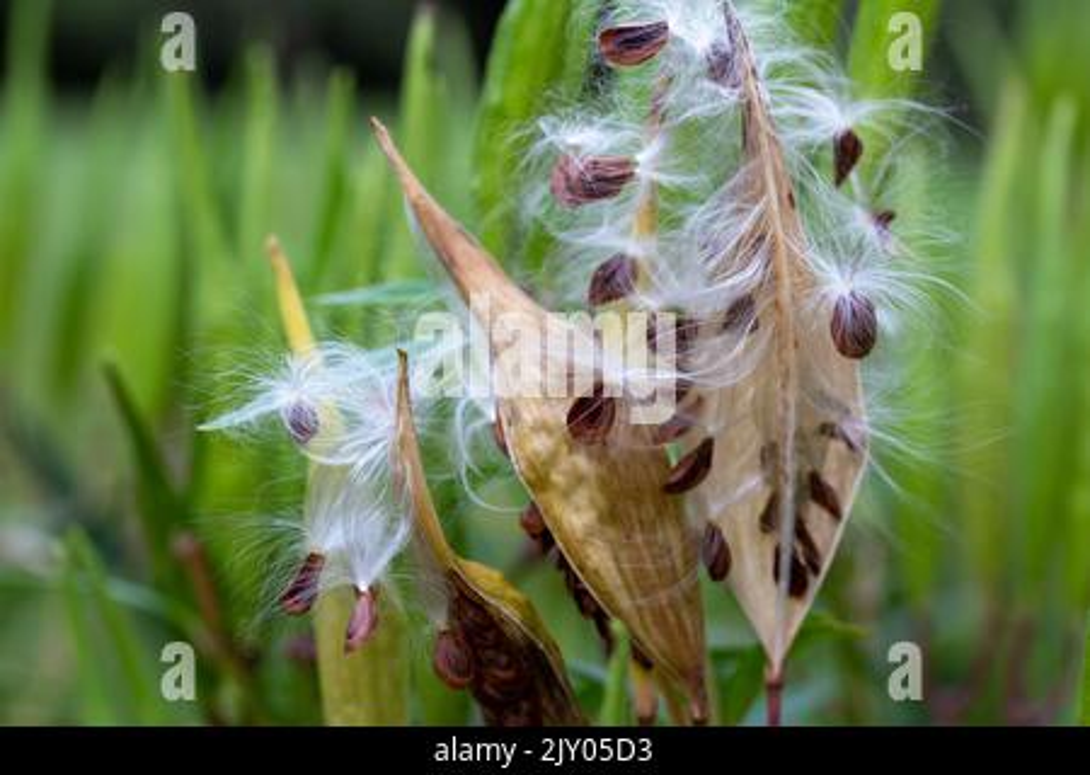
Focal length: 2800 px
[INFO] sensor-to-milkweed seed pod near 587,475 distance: 317 millimetres
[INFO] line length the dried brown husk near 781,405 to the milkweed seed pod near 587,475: 24 millimetres
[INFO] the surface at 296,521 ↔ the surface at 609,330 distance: 47 millimetres
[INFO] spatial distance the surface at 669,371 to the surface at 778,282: 16 millimetres
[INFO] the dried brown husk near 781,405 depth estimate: 321 millimetres
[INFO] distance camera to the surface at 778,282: 315 millimetres
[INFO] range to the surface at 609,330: 321 millimetres
